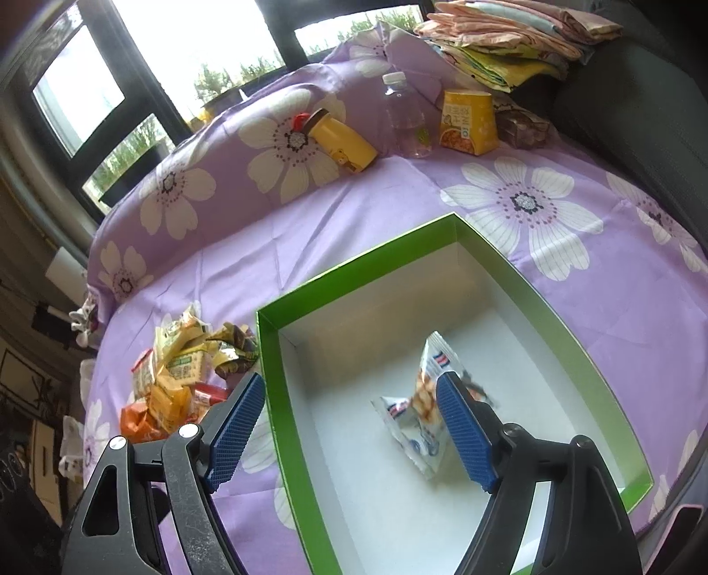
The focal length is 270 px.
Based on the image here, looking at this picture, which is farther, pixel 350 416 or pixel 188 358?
pixel 188 358

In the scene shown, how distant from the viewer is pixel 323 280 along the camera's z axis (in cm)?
23.7

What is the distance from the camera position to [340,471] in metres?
0.199

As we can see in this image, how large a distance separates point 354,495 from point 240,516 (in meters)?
0.126

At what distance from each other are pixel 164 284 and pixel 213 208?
0.197 metres

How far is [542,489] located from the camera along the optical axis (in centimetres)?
13.3

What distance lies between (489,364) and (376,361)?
10.3cm

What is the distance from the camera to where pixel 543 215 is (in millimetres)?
287

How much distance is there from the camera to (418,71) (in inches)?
14.07

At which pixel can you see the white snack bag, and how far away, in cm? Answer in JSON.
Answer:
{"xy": [422, 416], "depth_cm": 16.8}

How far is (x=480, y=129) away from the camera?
14.44 inches

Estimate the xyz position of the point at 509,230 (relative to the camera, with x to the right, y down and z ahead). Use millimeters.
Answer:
(194, -89, 288)

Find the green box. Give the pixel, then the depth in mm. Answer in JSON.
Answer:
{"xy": [283, 398], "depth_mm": 203}

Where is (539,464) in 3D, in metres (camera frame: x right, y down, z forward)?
(0.053, 0.046, 0.054)

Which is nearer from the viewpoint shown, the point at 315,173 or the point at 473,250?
the point at 473,250

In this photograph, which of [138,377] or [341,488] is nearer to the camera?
[341,488]

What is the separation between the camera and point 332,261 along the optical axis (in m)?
0.342

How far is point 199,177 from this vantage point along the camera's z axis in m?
0.470

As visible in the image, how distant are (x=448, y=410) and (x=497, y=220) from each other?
291 mm
